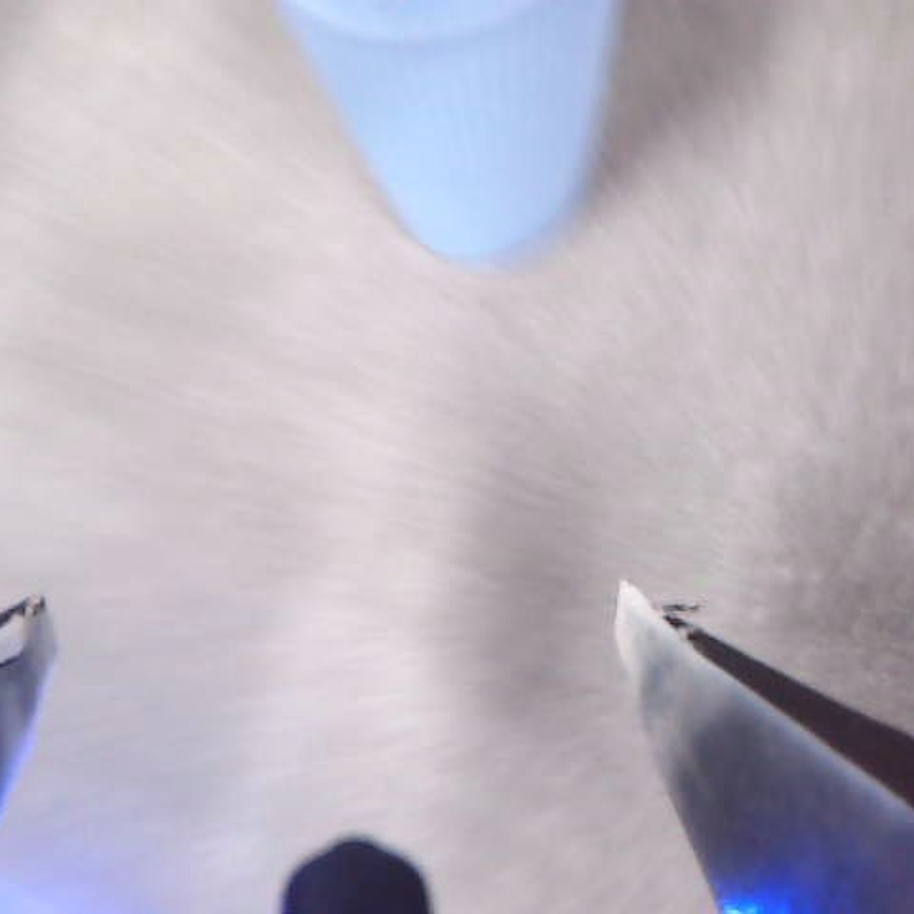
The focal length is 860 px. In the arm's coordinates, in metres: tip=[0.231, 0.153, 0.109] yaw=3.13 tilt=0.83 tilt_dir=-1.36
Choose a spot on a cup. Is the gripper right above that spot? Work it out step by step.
Cup: at (465, 115)
Where the gripper would land: (435, 721)
Gap right in the picture ≈ 0.023 m
Gap up in the picture ≈ 0.125 m
Picture right, in the arm's axes = (cos(yaw), sin(yaw)) = (cos(3.13), sin(3.13)) = (-1.000, 0.012)
Picture up, in the arm's axes = (-sin(yaw), cos(yaw)) = (-0.012, -1.000)
Move = gap right * picture right + gap up * picture up = 0.023 * (-1.000, 0.012) + 0.125 * (-0.012, -1.000) = (-0.025, -0.125) m
Target = tip + move = (0.231, 0.153) + (-0.025, -0.125) = (0.206, 0.028) m
Length of the move = sqrt((-0.025)^2 + (-0.125)^2) = 0.127 m
Lined up (within 0.02 m)? 0.127 >= 0.02, so no
